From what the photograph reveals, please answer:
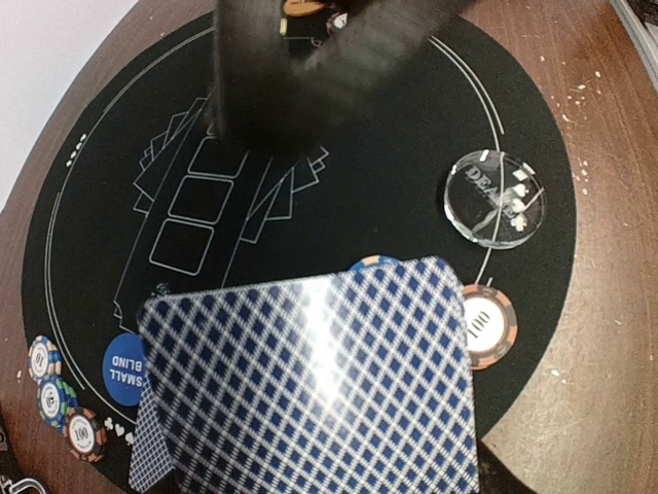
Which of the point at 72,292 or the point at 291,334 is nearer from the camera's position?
the point at 291,334

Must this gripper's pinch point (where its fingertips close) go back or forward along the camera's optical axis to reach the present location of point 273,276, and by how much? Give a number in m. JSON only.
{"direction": "forward", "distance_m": 0.101}

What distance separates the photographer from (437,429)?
62 mm

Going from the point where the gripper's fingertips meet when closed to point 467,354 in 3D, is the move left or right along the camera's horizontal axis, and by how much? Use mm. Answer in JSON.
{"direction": "right", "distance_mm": 25}

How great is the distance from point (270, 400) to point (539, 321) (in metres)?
0.156

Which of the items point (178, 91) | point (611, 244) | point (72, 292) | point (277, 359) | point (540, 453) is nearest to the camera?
point (277, 359)

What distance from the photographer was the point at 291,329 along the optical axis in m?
0.062

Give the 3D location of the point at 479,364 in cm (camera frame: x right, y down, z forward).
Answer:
(6.6, 5.0, 14.7)

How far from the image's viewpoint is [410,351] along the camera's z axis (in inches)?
2.50

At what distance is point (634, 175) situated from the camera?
177mm

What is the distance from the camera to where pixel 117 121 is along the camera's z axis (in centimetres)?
28.0

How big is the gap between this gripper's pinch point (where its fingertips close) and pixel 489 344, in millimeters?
91

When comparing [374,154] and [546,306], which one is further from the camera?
[374,154]

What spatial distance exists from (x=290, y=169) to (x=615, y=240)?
0.213 meters

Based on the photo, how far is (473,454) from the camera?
0.207 ft

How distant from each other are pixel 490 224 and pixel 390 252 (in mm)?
59

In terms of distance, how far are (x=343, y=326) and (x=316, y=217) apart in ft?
0.473

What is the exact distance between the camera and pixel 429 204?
0.193 meters

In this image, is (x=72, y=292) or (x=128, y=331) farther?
(x=72, y=292)

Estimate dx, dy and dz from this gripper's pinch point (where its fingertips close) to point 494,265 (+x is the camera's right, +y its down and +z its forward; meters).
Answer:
(0.083, -0.049, 0.082)

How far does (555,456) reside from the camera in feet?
0.448

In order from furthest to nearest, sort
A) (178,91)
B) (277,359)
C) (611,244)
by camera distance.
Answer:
1. (178,91)
2. (611,244)
3. (277,359)

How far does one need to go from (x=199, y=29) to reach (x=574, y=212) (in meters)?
0.400

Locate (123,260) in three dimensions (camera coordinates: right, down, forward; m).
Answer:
(-0.156, 0.003, 0.220)

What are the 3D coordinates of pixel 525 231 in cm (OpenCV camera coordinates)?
(10.5, -1.5, 17.4)

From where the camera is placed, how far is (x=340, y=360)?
2.46 inches

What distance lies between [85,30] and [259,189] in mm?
467
